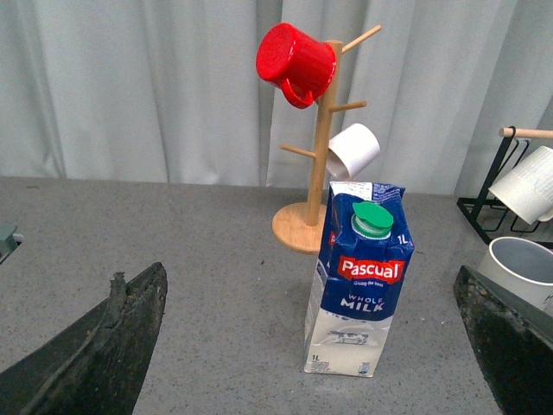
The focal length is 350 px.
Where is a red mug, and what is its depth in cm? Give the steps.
Pixel: (296, 62)
Edge pixels: (259, 48), (329, 84)
Apparent size = √((329 - 259)² + (84 - 48)²) = 79 px
Physical size ≈ 9.3 cm
Distance from the camera = focal length · physical size / apparent size = 350 · 9.3 / 79 = 41.2 cm
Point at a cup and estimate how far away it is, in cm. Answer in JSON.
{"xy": [524, 189], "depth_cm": 51.7}
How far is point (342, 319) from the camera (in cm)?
30.5
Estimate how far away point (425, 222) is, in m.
0.630
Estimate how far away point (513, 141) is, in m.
0.569
